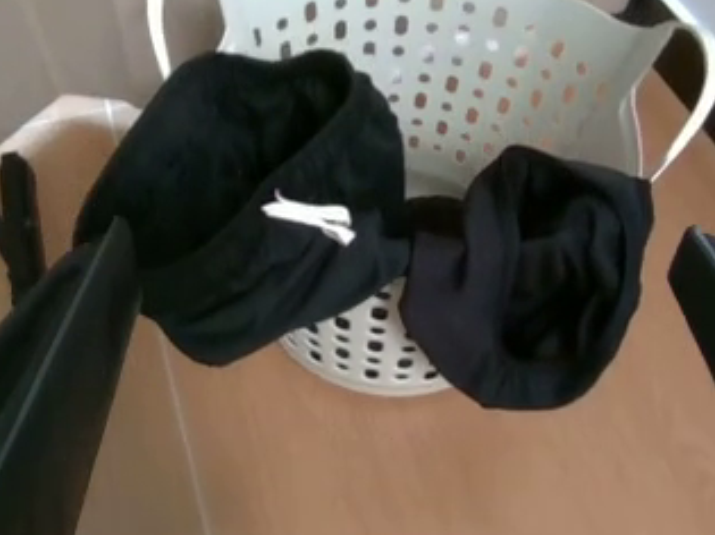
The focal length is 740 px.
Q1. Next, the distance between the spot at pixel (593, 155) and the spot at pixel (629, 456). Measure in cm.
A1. 32.9 cm

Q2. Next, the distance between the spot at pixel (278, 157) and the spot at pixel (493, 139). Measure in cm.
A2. 36.8 cm

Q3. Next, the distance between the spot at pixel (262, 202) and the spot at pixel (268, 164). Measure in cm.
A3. 10.9 cm

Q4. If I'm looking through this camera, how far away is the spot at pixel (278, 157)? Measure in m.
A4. 0.592 m

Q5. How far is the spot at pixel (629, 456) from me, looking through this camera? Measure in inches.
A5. 31.4 in

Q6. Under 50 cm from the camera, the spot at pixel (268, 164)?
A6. no

